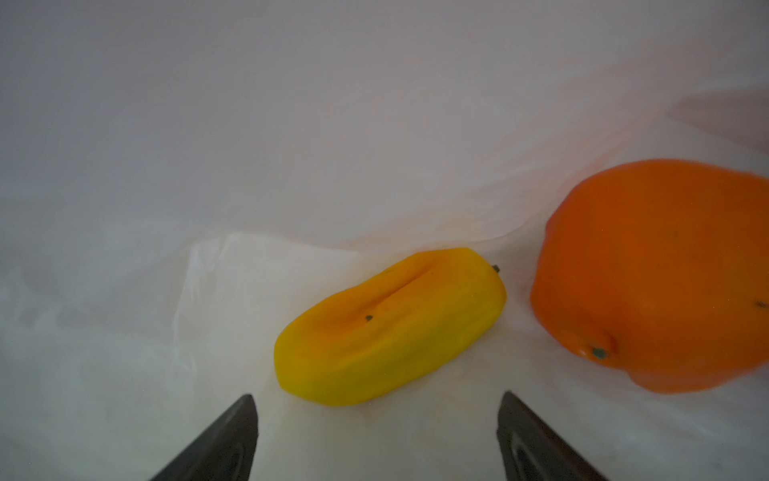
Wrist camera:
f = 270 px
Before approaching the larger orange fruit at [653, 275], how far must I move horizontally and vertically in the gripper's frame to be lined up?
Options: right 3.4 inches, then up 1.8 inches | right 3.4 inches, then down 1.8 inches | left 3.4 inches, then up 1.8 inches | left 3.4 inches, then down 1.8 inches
right 3.4 inches, then up 1.8 inches

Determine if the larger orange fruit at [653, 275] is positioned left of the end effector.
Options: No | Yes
No

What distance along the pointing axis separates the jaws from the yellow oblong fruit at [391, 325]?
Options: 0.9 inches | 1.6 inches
1.6 inches

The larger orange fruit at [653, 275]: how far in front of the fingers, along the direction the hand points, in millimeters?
8 millimeters.

